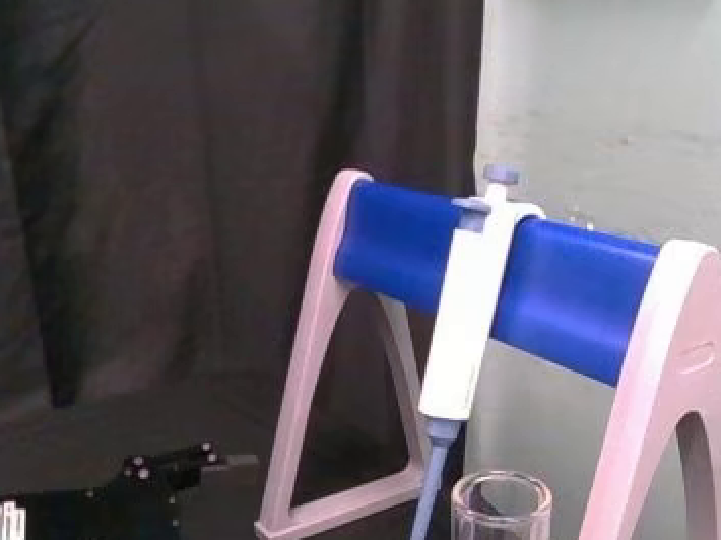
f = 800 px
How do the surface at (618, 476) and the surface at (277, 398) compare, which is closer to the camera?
the surface at (618, 476)
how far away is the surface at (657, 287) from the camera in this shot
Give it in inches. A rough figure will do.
around 14 in
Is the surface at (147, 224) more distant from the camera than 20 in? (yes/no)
yes
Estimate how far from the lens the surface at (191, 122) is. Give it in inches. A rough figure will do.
around 34 in
